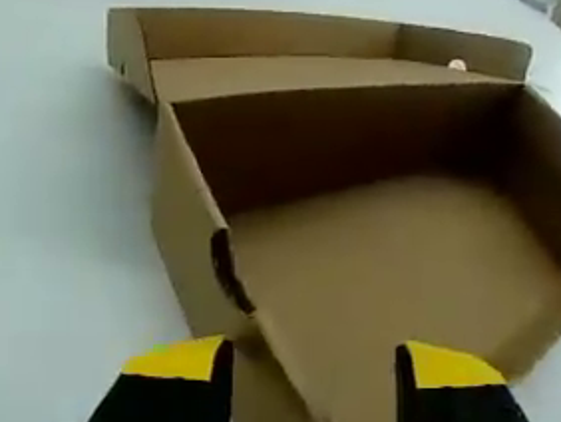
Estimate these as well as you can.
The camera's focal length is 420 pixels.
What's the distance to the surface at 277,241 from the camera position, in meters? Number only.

0.24

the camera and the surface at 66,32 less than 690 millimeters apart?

Yes.

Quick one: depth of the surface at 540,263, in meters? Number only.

0.29

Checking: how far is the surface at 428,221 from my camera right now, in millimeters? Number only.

284

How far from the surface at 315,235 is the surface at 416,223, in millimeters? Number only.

78

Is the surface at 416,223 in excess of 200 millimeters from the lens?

Yes.

